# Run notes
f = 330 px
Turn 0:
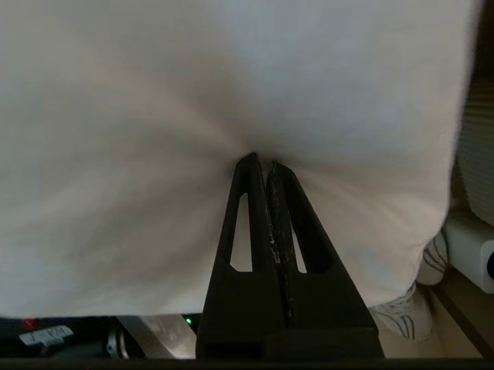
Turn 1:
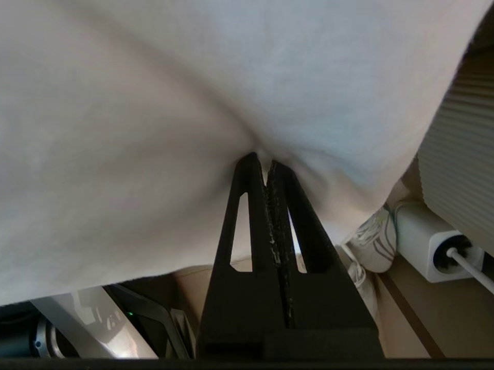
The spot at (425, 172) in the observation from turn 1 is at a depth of 22.7 inches.
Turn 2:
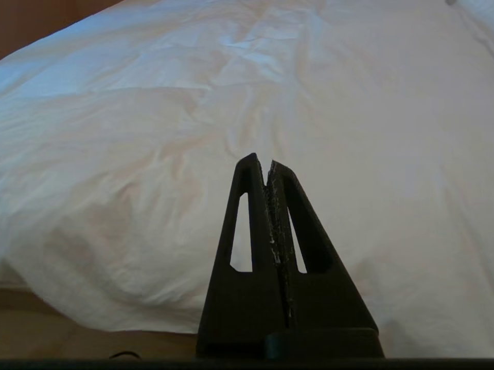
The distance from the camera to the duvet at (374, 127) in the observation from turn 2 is 18.6 inches.
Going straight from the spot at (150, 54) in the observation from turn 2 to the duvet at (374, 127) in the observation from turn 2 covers 30.8 inches.
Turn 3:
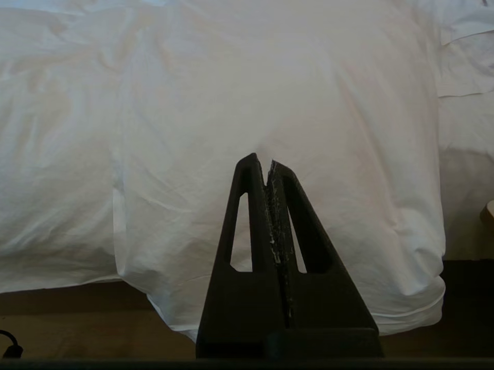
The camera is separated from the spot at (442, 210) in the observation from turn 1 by 22.2 inches.
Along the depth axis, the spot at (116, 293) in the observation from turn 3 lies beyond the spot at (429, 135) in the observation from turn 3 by 18.7 inches.
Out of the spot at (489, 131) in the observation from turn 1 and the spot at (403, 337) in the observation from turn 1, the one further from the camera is the spot at (403, 337) in the observation from turn 1.
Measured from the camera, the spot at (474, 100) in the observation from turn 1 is 17.0 inches away.
